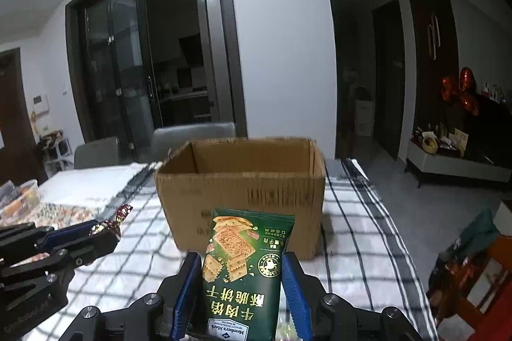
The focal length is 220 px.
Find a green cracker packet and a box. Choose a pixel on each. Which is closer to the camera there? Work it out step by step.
Green cracker packet: pixel (243, 277), depth ≈ 11.1 cm
Box: pixel (241, 195), depth ≈ 27.8 cm
Compare the depths: 11.1 < 27.8
Closer to the camera: green cracker packet
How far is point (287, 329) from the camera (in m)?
0.23
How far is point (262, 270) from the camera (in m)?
0.11
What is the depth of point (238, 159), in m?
0.41
